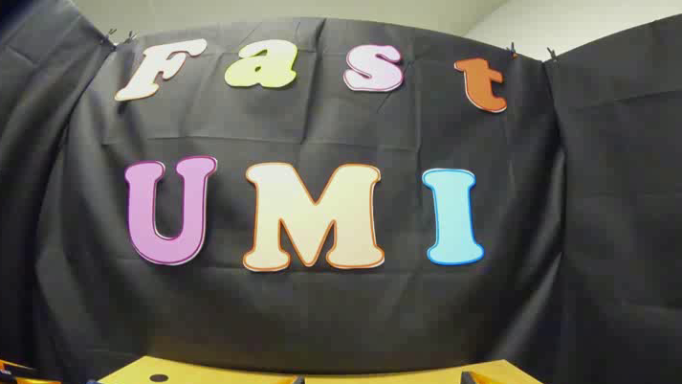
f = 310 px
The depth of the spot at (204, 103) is 31 in.
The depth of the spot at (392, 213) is 30 in.
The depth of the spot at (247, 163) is 30 in.
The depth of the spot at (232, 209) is 29 in.
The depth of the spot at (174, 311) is 26 in.
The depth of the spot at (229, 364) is 25 in.
